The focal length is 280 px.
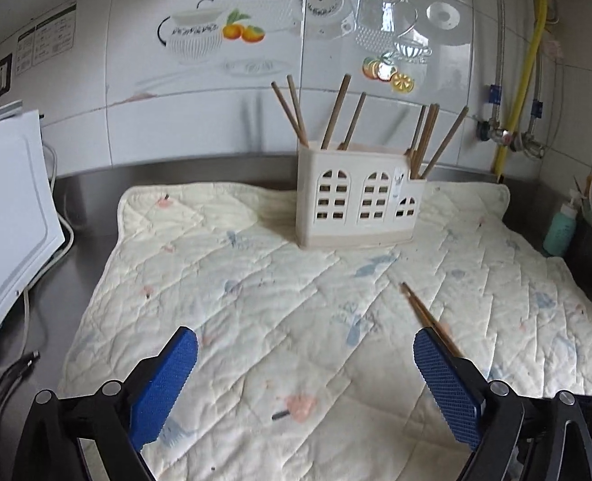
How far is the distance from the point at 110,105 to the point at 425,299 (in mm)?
558

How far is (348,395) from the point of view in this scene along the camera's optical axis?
0.650ft

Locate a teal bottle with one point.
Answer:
(561,228)

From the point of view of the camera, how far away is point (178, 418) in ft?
0.553

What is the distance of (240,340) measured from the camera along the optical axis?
0.246 m

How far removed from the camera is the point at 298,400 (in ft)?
0.636

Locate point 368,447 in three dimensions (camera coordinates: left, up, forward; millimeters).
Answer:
(-52, -151, 156)

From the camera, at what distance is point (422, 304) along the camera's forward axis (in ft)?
0.967

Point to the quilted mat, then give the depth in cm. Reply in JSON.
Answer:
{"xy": [285, 321], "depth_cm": 27.1}

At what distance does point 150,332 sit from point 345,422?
201mm

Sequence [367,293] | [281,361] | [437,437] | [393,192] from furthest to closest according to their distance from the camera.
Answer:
[393,192] → [367,293] → [281,361] → [437,437]

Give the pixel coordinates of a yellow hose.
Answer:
(524, 72)

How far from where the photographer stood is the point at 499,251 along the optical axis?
1.361 ft

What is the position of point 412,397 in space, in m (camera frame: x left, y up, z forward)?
(-0.097, -0.132, 0.192)

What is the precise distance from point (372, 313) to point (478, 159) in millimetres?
453

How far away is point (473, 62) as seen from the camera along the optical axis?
38.1 cm

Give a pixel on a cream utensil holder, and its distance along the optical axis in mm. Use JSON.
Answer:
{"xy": [357, 196], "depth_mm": 364}

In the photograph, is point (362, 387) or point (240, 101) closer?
point (362, 387)

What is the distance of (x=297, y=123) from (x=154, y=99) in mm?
240

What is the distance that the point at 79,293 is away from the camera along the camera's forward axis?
11.73 inches

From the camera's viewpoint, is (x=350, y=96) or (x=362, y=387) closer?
(x=362, y=387)
